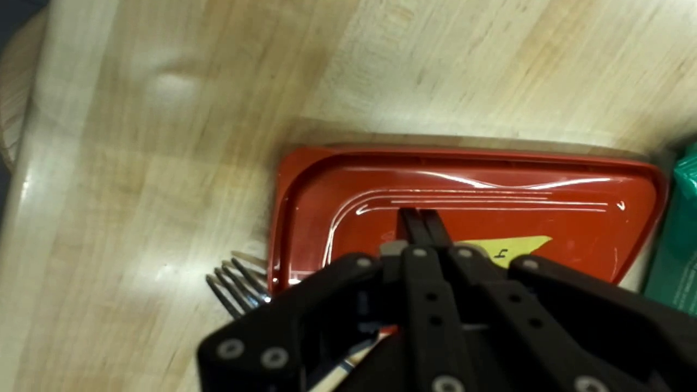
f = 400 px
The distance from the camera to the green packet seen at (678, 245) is 24.8 cm.
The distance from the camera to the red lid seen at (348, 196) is 19.0 cm.
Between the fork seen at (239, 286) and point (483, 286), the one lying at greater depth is the fork seen at (239, 286).
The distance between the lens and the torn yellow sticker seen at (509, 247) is 22.4 cm.
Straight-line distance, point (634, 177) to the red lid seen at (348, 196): 16.4 cm.
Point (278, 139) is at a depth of 18.0 cm.
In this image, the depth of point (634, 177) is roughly 22.3 cm.
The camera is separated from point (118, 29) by 14.6 cm.
